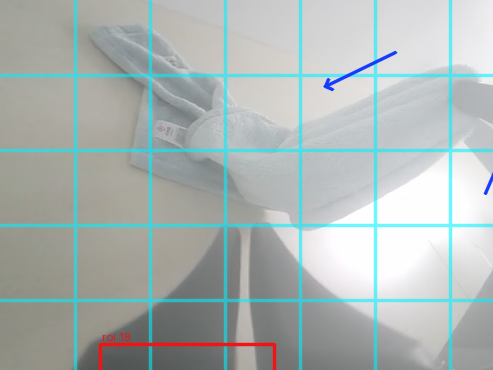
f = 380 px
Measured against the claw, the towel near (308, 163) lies right.
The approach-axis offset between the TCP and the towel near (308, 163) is 27 centimetres.
